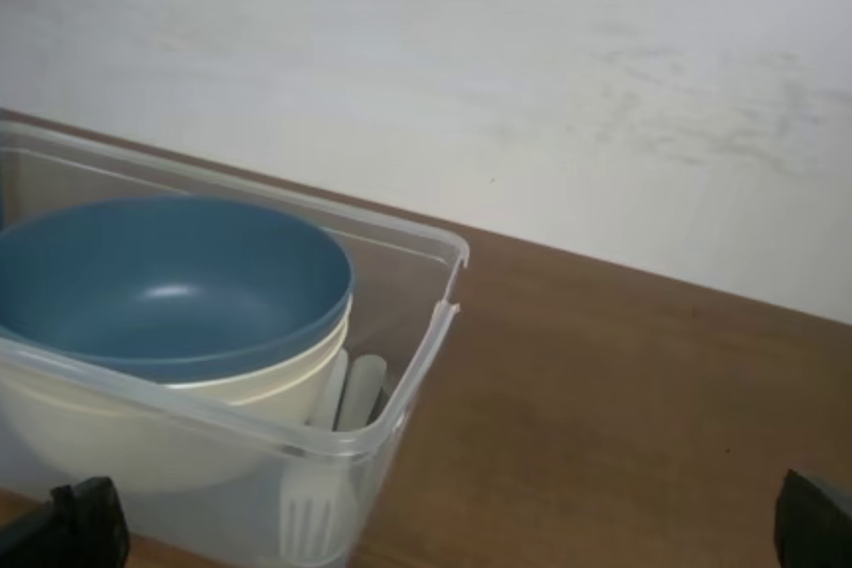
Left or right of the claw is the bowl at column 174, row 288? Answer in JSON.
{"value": "left"}
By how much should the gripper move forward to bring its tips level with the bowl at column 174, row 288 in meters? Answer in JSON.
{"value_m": 0.263}
